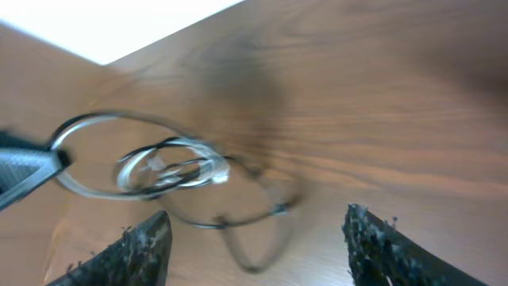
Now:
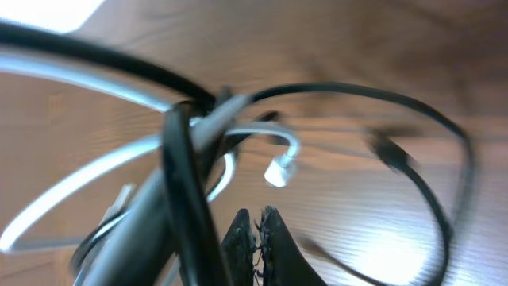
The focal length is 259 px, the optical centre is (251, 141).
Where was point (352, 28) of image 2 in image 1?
[291, 104]
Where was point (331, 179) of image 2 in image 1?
[266, 183]
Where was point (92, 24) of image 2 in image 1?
[140, 55]
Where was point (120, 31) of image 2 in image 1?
[160, 67]
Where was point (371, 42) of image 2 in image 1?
[298, 114]
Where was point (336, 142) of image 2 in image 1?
[272, 163]
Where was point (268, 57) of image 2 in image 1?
[249, 109]
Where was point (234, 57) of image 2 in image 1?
[230, 104]
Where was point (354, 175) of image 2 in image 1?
[277, 182]
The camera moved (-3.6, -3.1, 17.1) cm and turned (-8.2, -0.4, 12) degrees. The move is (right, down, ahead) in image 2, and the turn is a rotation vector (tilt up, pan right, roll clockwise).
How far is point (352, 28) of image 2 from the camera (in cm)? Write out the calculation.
Same point in image 1: (291, 104)
Lens distortion: small
Without the rotation = (291, 104) rotated by (8.2, 0.4, -12) degrees = (281, 57)
Parallax in x = 281 - 352 = -71 px
Pixels from centre = 281 - 251 = 30 px
Depth = (focal length * move right - pixels from centre * move ahead) / parallax = (259 * (-3.6) - 30 * 17.1) / (-71) = (-932.4 - 513) / (-71) = -1445.4 / (-71) = 20.4 cm
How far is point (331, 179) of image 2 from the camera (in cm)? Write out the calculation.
Same point in image 1: (266, 183)
Lens distortion: small
Without the rotation = (266, 183) rotated by (8.2, 0.4, -12) degrees = (272, 142)
Parallax in x = 272 - 331 = -59 px
Pixels from centre = 272 - 251 = 21 px
Depth = (focal length * move right - pixels from centre * move ahead) / parallax = (259 * (-3.6) - 21 * 17.1) / (-59) = (-932.4 - 359.1) / (-59) = -1291.5 / (-59) = 21.9 cm
